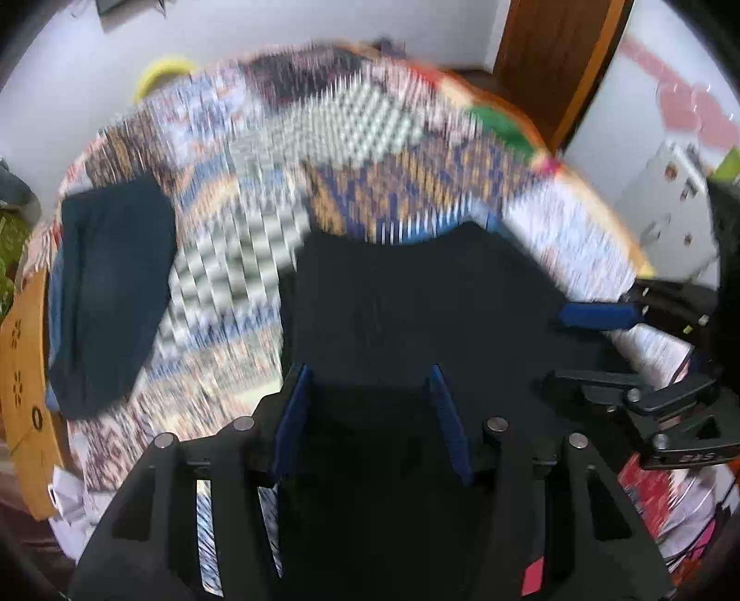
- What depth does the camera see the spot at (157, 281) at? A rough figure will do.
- 24 centimetres.
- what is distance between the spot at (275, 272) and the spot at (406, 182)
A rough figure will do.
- 19 centimetres.
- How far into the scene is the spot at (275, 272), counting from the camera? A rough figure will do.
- 22 centimetres.
